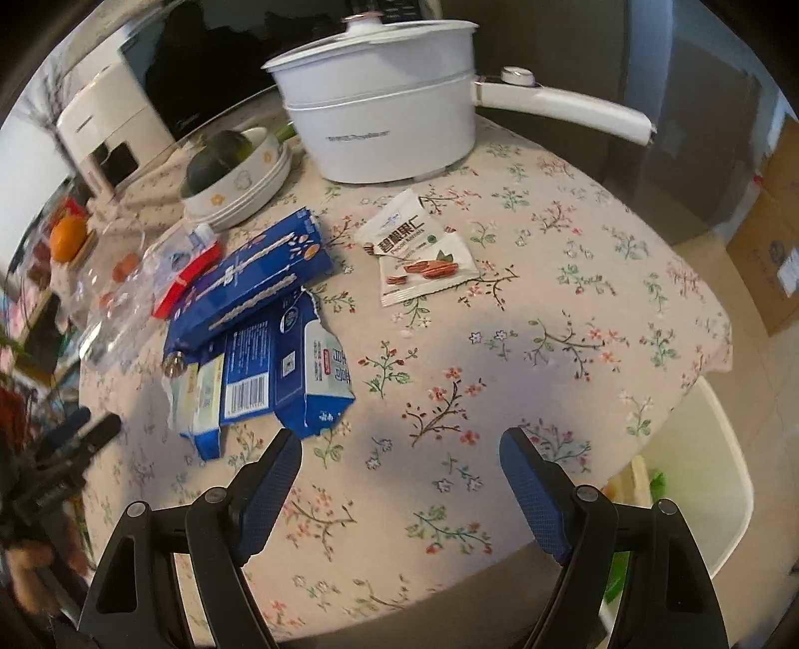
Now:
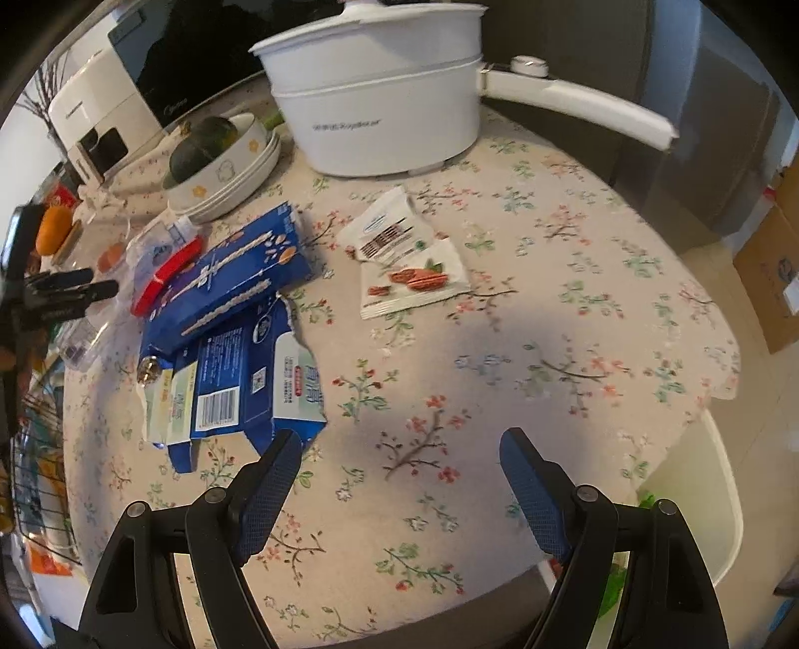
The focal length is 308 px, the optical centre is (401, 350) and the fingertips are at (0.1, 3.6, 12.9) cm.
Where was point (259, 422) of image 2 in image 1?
[290, 401]
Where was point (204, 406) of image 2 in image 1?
[233, 393]
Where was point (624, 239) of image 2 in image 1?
[613, 227]
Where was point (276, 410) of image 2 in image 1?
[308, 387]
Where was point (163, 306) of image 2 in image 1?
[188, 305]
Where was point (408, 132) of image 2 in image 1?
[413, 141]
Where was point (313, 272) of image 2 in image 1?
[334, 268]
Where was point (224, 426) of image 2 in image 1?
[254, 409]
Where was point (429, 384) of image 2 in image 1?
[446, 358]
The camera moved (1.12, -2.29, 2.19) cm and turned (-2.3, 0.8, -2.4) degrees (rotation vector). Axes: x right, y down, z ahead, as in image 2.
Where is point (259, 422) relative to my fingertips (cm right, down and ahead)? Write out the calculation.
In image 1: (290, 401)
Lens distortion: too large to triangulate
Depth by eye ≈ 17.9 cm
Right of the camera ≈ -9.1 cm
Down from the camera ≈ 4.6 cm
From the fingertips = (right, down, depth) − fingertips = (-9.1, 4.6, 17.9) − (0.1, 3.6, 12.9) = (-9.2, 1.0, 5.0) cm
Between the fingers? no
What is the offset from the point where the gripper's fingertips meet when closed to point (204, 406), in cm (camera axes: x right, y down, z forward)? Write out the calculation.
In image 1: (233, 393)
Lens distortion: too large to triangulate
Depth by eye ≈ 20.2 cm
Right of the camera ≈ -15.3 cm
Down from the camera ≈ 4.3 cm
From the fingertips = (right, down, depth) − fingertips = (-15.3, 4.3, 20.2) − (0.1, 3.6, 12.9) = (-15.4, 0.7, 7.3) cm
Between the fingers? no
